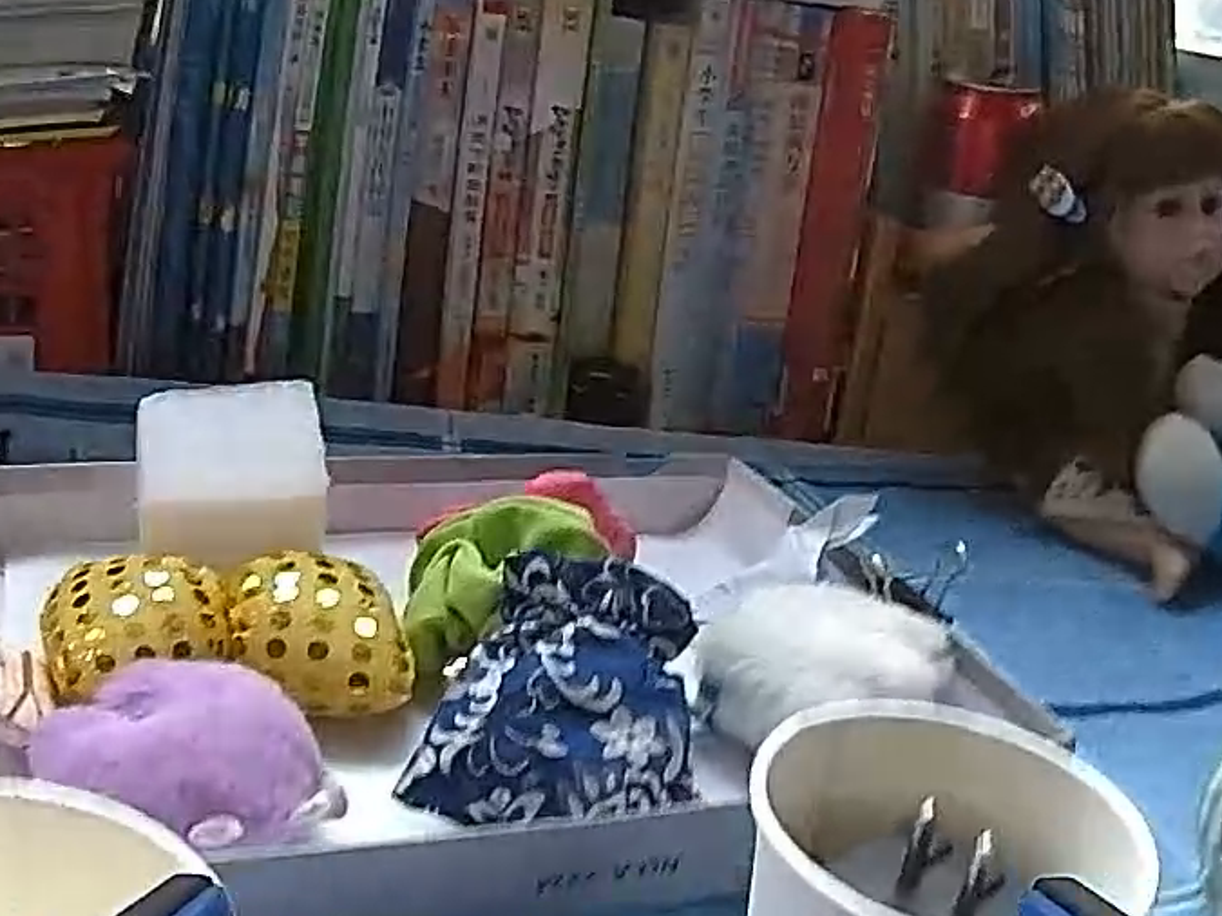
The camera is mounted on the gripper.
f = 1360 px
If a divider is placed between the white fluffy ball and the blue floral pouch, on which side of it in the image does the blue floral pouch end up, right or left?
=> left
A person facing the same way as the camera: which side of the purple plush is the doll on for them, left or right?
=> right
If the photo were read like a map with north at the top, which of the purple plush or the white foam cube located at <230, 469> would be further south?
=> the purple plush
Would the purple plush be on the right or left hand side of a person facing the camera head-on?
=> right
If this scene were split into depth-ordered layers for compositing, would the layer for the blue floral pouch sit below the layer for the doll?
=> no
If you swept your eyes up from the bottom edge of the picture, which of the purple plush or the green scrunchie would you come to first?
=> the purple plush
